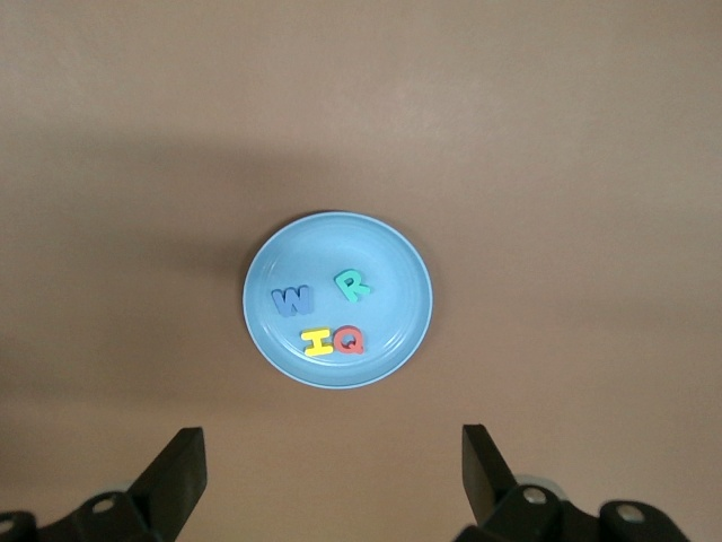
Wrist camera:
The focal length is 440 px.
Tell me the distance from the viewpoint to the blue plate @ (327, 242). 458 millimetres
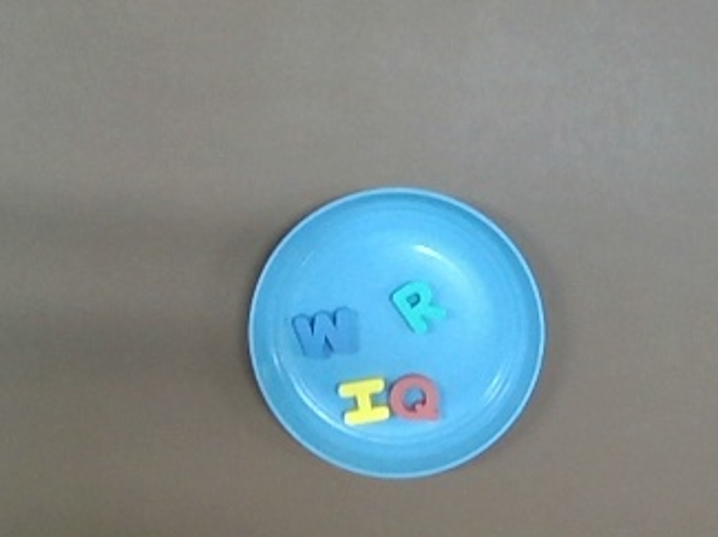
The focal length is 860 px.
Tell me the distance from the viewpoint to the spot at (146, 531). 626 millimetres
